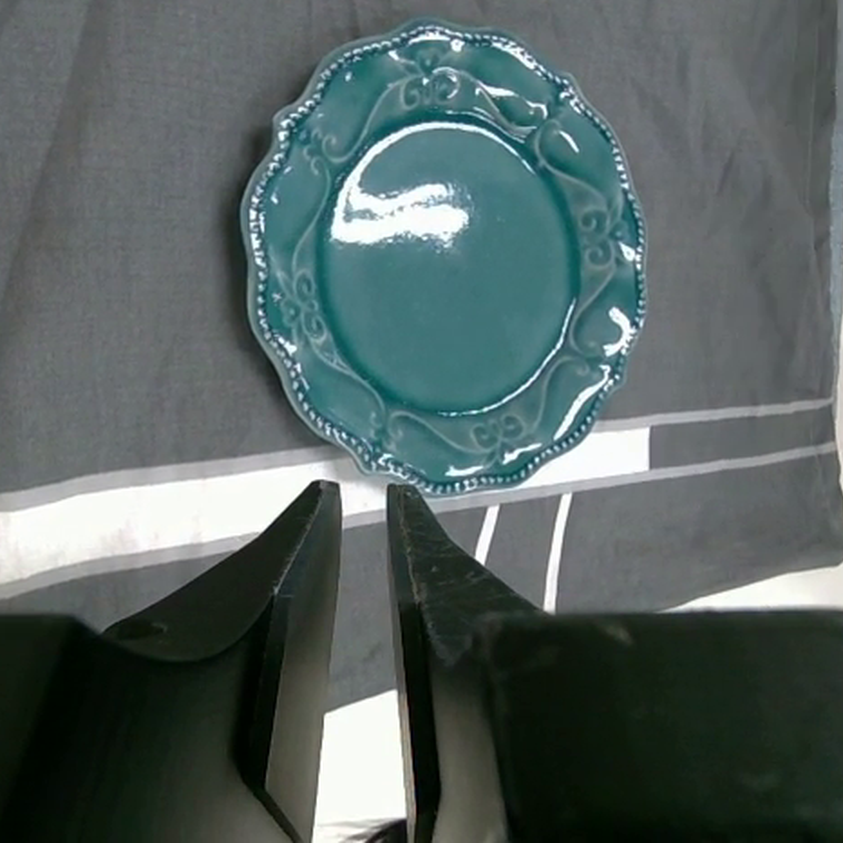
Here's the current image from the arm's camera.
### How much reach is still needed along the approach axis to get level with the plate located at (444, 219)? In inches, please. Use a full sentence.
To be level with the plate located at (444, 219), the gripper must still advance 7.5 inches.

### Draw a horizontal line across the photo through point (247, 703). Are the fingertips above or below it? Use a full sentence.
In the photo, the fingertips are above point (247, 703).

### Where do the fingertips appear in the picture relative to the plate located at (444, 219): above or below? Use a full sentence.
In the picture, the fingertips are below the plate located at (444, 219).

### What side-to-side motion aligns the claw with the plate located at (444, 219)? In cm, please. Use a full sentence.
The sideways correction needed to align the end effector with the plate located at (444, 219) is 3.3 centimeters right.

